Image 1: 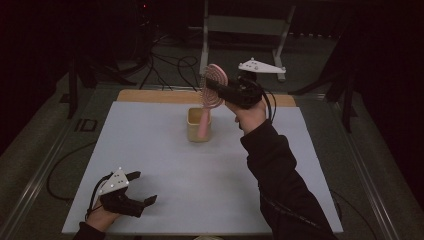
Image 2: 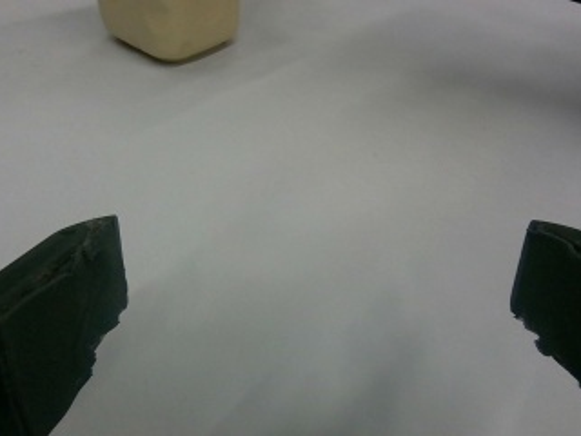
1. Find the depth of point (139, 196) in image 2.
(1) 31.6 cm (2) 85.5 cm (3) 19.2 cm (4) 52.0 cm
(3) 19.2 cm
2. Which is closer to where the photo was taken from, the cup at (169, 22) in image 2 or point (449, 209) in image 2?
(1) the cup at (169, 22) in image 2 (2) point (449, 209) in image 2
(2) point (449, 209) in image 2
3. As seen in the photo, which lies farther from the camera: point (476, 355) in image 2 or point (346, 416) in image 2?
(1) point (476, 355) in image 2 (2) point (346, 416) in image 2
(1) point (476, 355) in image 2
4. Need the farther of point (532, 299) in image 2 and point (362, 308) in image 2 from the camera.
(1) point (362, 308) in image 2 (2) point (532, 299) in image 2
(1) point (362, 308) in image 2
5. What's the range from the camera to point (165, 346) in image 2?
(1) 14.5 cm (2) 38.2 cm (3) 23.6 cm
(1) 14.5 cm
